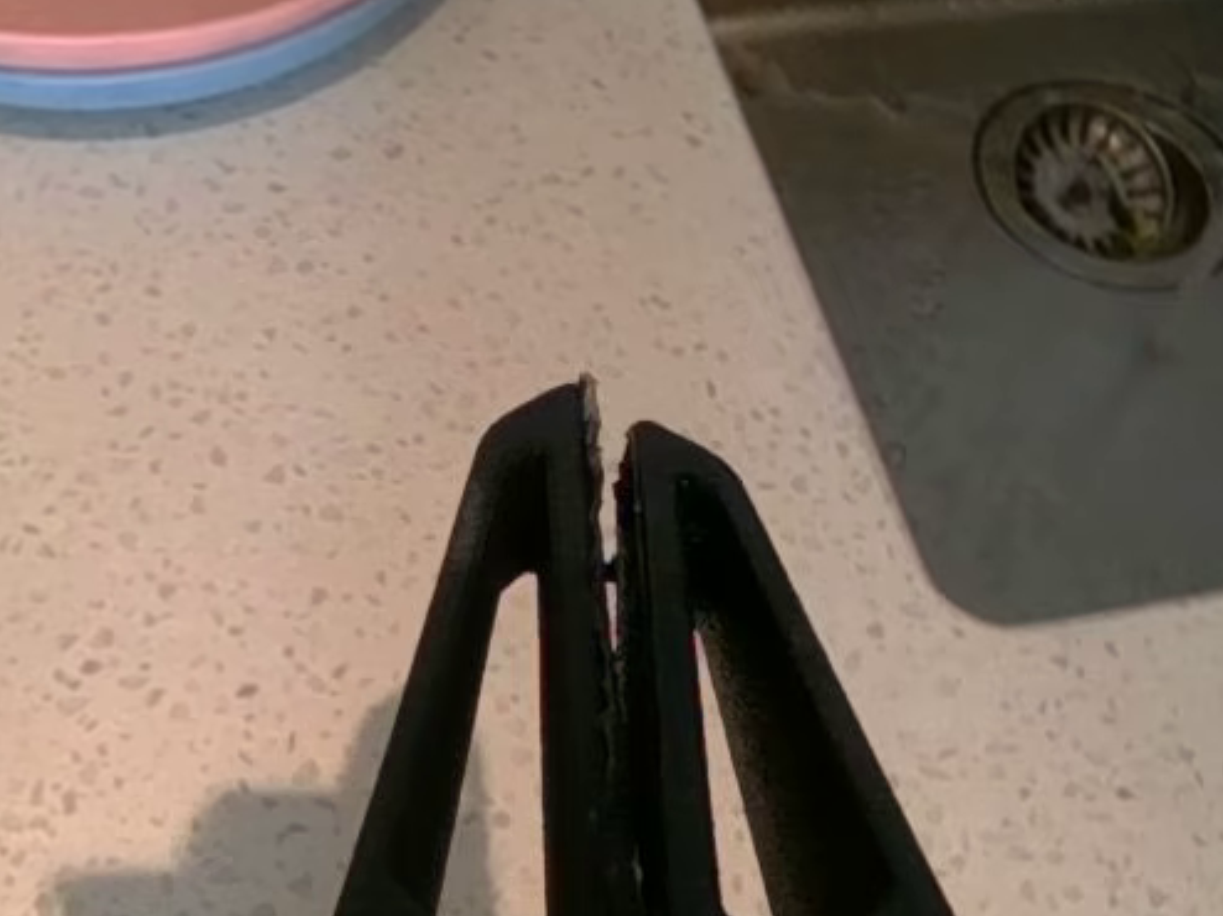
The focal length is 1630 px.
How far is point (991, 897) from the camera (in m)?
0.262
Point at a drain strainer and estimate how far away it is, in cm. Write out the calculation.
Location: (1107, 162)
Opposite edges: (977, 135), (1207, 221)
Size in the image = √((1207 − 977)² + (221 − 135)²) = 246 px
Actual size ≈ 9.6 cm
Depth = focal length × actual size / size in the image = 1630 × 9.6 / 246 = 63.6 cm
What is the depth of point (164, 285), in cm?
31.7
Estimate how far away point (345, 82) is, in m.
0.350
